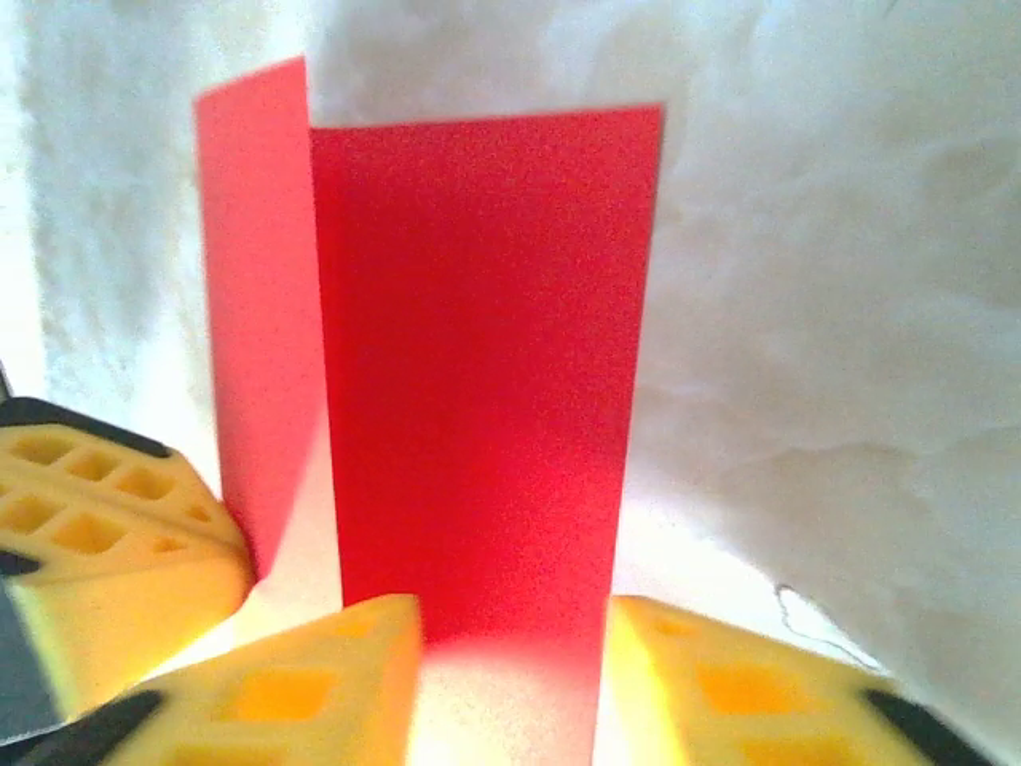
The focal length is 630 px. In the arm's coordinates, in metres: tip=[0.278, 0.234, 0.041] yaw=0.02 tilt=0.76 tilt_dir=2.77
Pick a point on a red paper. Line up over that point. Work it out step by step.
Red paper: at (257, 450)
Going straight down, the gripper lands at: (630, 552)
Offset right in the picture ~ -0.075 m
Offset up in the picture ~ 0.013 m
Picture right, in the arm's axes = (cos(yaw), sin(yaw)) = (cos(0.02), sin(0.02)) = (1.000, 0.020)
Picture up, in the arm's axes = (-sin(yaw), cos(yaw)) = (-0.020, 1.000)
Move = offset right * picture right + offset up * picture up = -0.075 * (1.000, 0.020) + 0.013 * (-0.020, 1.000) = (-0.075, 0.011) m
New position = tip + move = (0.278, 0.234) + (-0.075, 0.011) = (0.203, 0.245) m
Distance to move = sqrt((-0.075)**2 + 0.011**2) = 0.076 m
Lined up to begin with (within 0.02 m)? 0.076 >= 0.02, so no
